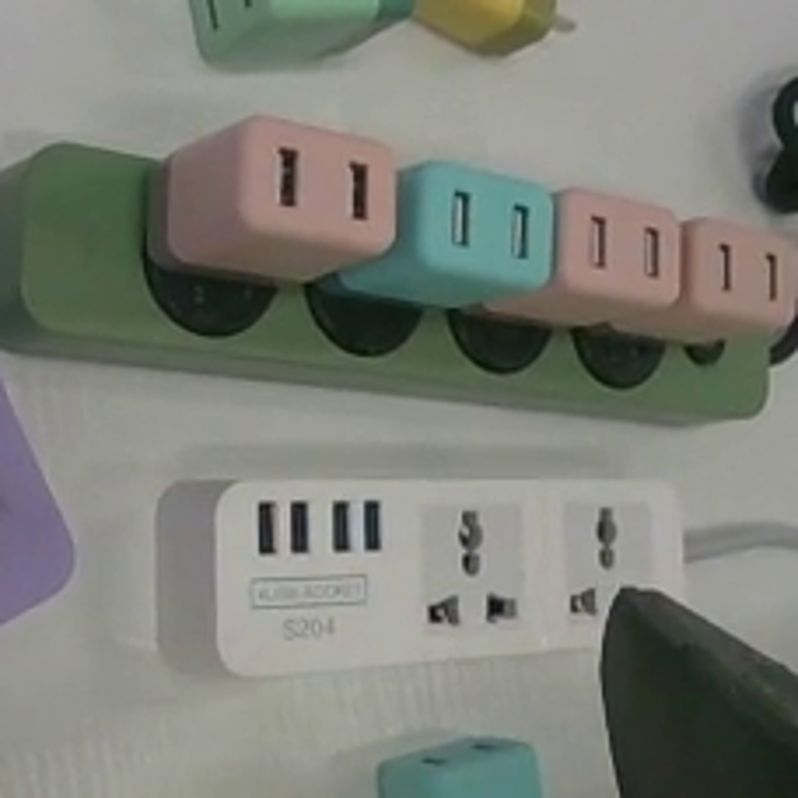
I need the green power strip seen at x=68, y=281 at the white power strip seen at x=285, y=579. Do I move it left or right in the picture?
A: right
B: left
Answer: A
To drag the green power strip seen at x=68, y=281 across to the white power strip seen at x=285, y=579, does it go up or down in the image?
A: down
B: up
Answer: A
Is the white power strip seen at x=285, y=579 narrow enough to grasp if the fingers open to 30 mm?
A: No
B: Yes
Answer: A
